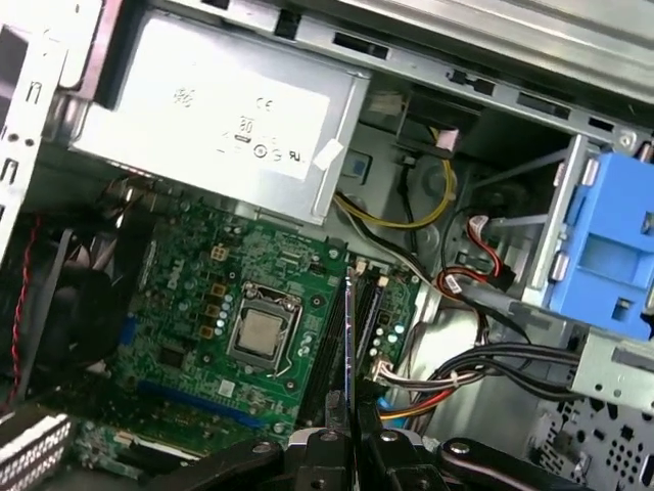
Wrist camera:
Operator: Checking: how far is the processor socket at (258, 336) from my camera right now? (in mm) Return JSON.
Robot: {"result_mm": 338}
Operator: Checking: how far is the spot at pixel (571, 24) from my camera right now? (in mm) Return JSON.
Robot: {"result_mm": 176}
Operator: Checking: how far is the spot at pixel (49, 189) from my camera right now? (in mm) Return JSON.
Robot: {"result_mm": 211}
